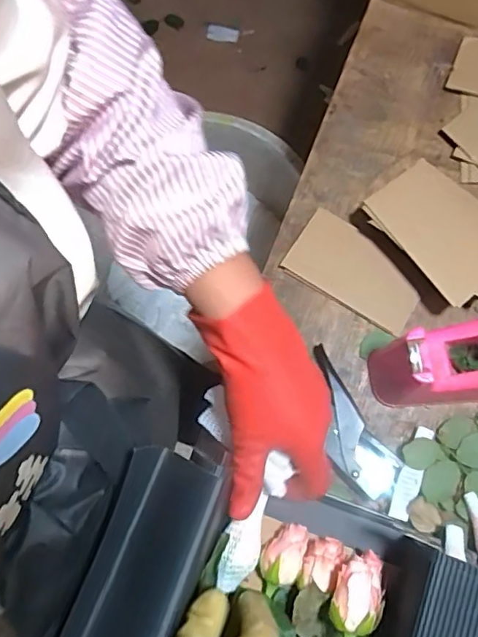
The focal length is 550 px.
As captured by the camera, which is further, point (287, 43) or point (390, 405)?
point (287, 43)

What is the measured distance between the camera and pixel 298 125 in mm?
1563

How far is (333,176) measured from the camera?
612 mm

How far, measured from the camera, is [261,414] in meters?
0.380

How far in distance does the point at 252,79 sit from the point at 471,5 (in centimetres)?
107.1

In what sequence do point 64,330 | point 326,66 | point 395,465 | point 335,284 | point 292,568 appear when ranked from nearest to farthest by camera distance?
point 64,330 < point 292,568 < point 395,465 < point 335,284 < point 326,66

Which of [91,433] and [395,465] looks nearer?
[91,433]

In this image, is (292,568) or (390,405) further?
(390,405)

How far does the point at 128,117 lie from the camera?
339mm

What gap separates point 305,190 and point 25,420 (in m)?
0.446

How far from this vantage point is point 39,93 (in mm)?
296

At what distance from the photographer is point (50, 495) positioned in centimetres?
34.0

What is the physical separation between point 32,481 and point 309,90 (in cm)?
151.2

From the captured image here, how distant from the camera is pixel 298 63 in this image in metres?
1.576

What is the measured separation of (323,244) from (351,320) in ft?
0.288

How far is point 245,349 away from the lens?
0.369 metres

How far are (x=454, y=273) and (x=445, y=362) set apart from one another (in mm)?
105

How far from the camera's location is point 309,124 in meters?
1.552

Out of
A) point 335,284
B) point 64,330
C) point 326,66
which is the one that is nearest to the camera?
point 64,330

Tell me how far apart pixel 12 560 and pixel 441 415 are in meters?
0.393

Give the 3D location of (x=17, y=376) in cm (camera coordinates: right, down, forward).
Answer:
(-8.9, 2.4, 23.0)

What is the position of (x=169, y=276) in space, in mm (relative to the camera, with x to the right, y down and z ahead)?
(-46, -29, 378)

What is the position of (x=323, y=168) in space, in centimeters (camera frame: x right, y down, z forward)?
(9.8, -17.1, 61.8)
